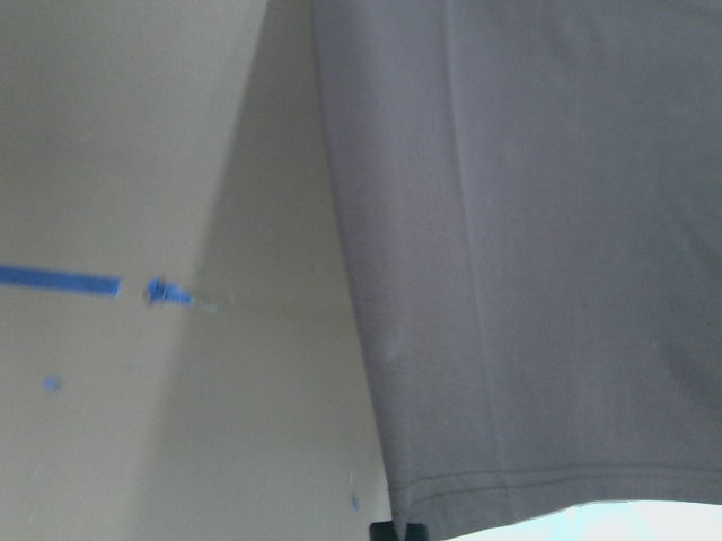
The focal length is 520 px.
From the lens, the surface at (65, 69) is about 10.8in away.
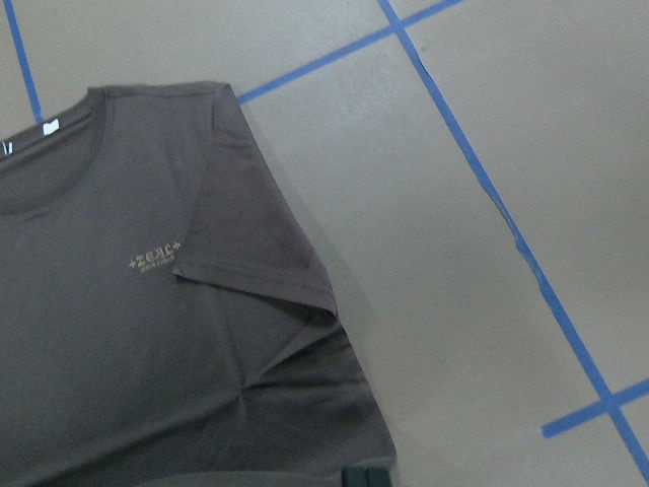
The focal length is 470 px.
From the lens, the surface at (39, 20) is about 22.0in away.
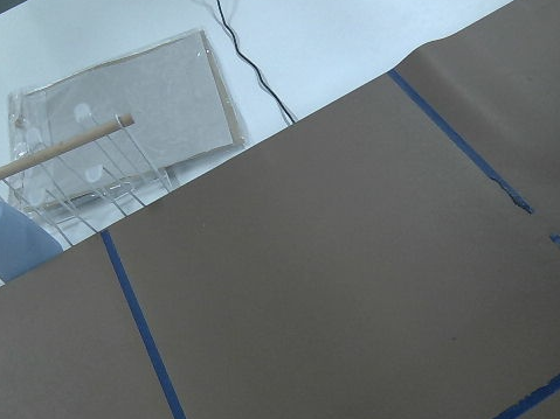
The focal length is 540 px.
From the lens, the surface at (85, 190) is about 31.5in away.
